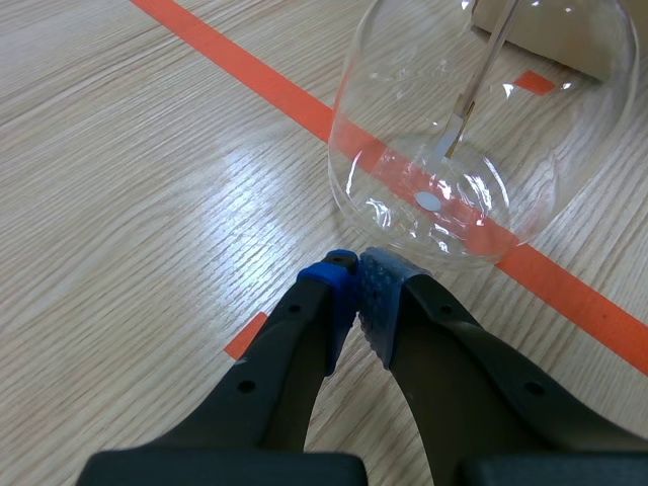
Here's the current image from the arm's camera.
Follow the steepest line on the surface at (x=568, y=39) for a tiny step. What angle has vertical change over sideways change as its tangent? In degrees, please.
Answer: 88
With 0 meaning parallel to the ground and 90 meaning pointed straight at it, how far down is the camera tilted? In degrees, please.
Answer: 60
